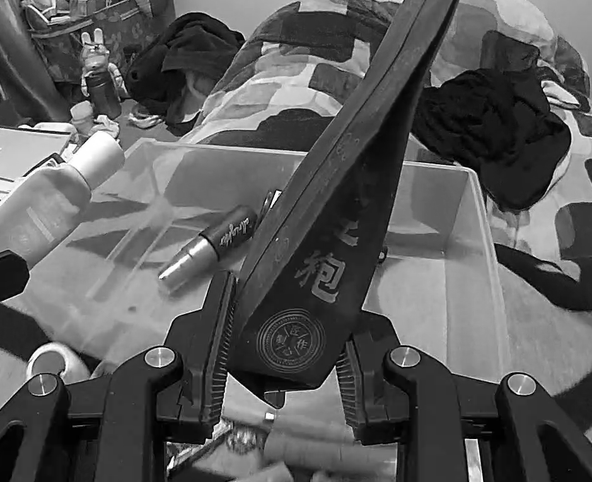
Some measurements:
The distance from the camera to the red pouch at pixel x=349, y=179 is 8cm.
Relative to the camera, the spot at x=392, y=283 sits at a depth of 27cm.
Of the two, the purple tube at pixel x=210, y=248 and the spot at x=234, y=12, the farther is the spot at x=234, y=12.
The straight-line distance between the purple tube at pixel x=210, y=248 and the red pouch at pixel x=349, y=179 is 21cm.
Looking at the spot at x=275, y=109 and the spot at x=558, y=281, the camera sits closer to the spot at x=558, y=281.
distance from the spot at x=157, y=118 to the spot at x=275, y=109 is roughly 53cm
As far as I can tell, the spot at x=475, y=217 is 21cm from the camera.
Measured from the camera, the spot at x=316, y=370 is 9cm away.
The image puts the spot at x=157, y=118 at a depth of 98cm.
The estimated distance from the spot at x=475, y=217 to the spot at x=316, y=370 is 17cm.
